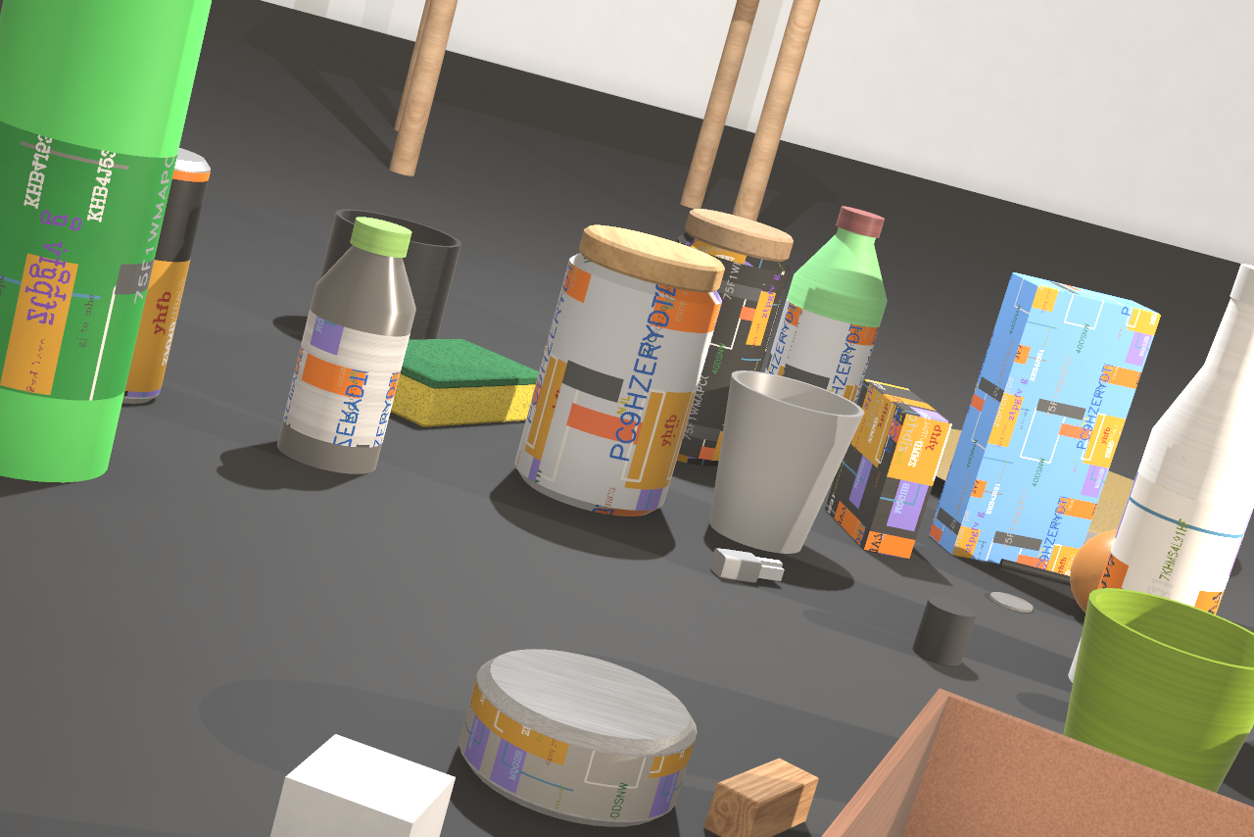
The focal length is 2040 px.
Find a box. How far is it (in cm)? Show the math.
Location: (889, 469)
Opposite edges: (863, 548), (911, 392)
Apparent size = √((911 − 863)² + (548 − 392)²) = 163 px
Physical size ≈ 10.0 cm
Distance from the camera = focal length × physical size / apparent size = 2040 × 10.0 / 163 = 125.2 cm
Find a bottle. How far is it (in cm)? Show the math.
Location: (352, 354)
Opposite edges: (322, 469), (384, 221)
Apparent size = √((384 − 322)² + (469 − 221)²) = 256 px
Physical size ≈ 13.4 cm
Distance from the camera = focal length × physical size / apparent size = 2040 × 13.4 / 256 = 106.8 cm
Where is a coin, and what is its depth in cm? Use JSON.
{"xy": [1011, 602], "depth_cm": 117.7}
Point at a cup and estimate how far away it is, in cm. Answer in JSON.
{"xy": [1163, 685], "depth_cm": 82.6}
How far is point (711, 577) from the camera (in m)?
1.070
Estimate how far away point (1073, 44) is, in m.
4.236
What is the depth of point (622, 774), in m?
0.726
